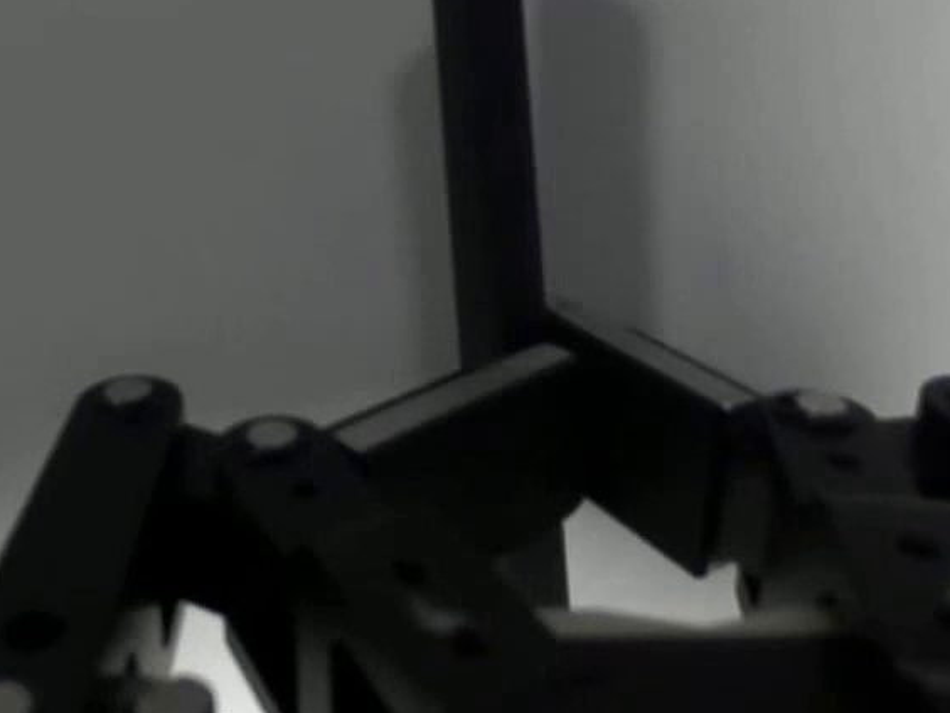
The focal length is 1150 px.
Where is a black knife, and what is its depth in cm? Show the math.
Position in the image: (491, 105)
Edge pixels: (442, 134), (531, 127)
Apparent size = √((531 - 442)² + (134 - 127)²) = 89 px
True size ≈ 1.2 cm
Depth = focal length · true size / apparent size = 1150 · 1.2 / 89 = 15.5 cm
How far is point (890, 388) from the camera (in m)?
0.169
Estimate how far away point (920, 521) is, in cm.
9.8
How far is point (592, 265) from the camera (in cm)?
16.4
